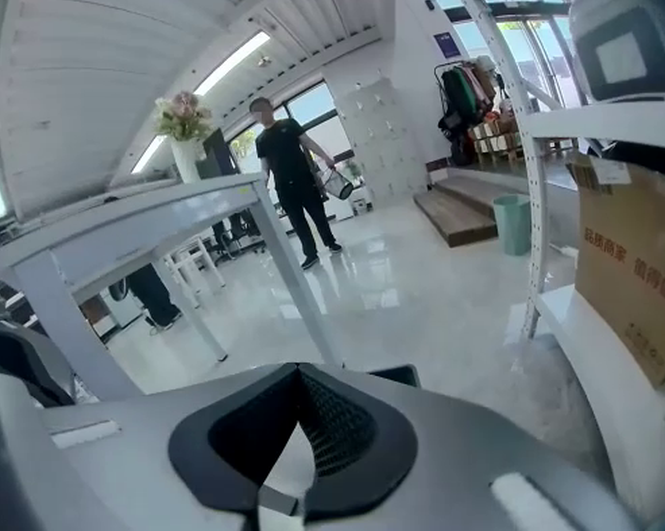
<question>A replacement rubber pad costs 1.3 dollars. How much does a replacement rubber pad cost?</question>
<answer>A replacement rubber pad costs 1.3 dollars.</answer>
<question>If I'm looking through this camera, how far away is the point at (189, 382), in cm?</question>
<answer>92.5</answer>
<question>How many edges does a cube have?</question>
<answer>A cube has 12 edges.</answer>
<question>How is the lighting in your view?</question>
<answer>The room is brightly lit, with daylight coming through the windows and long lights on the ceiling.</answer>
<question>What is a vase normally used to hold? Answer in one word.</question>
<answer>Flowers</answer>
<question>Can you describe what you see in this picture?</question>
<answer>I see a bright white room with a glossy floor, where a person in dark clothes stands beyond a white table, with a white shelf holding a cardboard box on the right.</answer>
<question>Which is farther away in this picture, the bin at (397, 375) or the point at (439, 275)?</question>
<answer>point at (439, 275)</answer>
